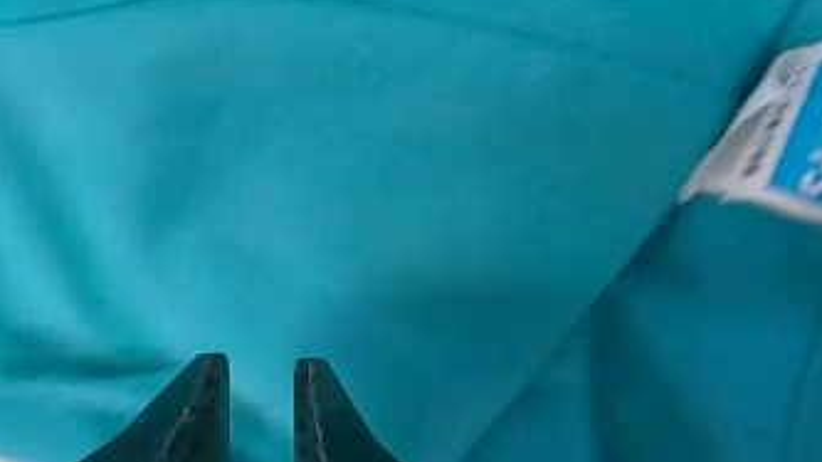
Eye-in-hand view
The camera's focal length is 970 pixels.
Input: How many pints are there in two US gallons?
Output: 16 pints
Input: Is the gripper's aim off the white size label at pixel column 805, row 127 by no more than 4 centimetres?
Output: no
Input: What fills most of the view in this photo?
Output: Most of the view is filled with smooth teal fabric that has soft folds and creases.
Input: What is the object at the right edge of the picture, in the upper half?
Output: It is a white and blue tag or label with some printing on it.
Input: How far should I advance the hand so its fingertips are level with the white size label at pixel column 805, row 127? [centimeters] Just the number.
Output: 2.4
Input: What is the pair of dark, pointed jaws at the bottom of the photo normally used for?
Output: Gripping and picking things up
